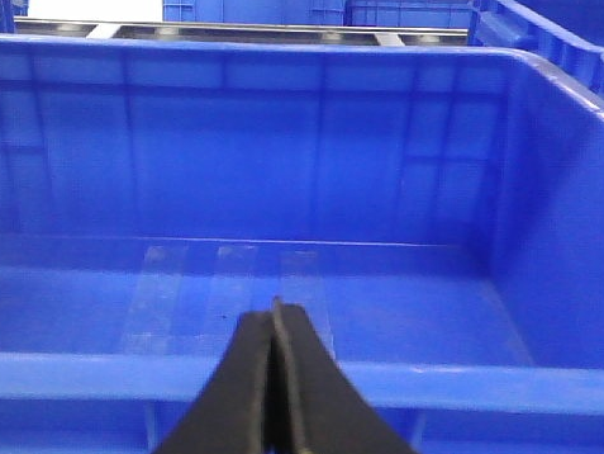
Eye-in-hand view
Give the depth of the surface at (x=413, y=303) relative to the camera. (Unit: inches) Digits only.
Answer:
16.8
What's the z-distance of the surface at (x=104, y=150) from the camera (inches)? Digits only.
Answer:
17.4
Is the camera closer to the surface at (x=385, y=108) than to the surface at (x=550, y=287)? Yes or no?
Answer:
No
